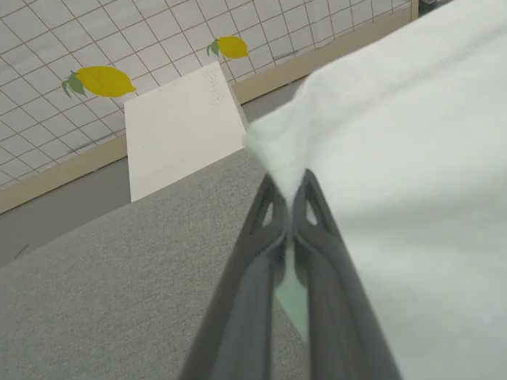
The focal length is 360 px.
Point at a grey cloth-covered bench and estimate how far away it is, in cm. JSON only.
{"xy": [90, 322], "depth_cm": 25.0}
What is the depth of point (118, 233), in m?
0.296
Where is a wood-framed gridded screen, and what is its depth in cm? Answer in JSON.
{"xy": [31, 14], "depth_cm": 59.4}
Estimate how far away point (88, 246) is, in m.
0.298
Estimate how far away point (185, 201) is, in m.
0.295
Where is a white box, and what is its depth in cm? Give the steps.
Position in the image: (179, 128)
Endpoints: (127, 152), (236, 100)
Span in pixels = sqrt((236 - 127)^2 + (152 - 100)^2) = 121 px
Actual span: about 22.9 cm
Depth = focal length * actual span / span in pixels = 360 * 22.9 / 121 = 68.1 cm
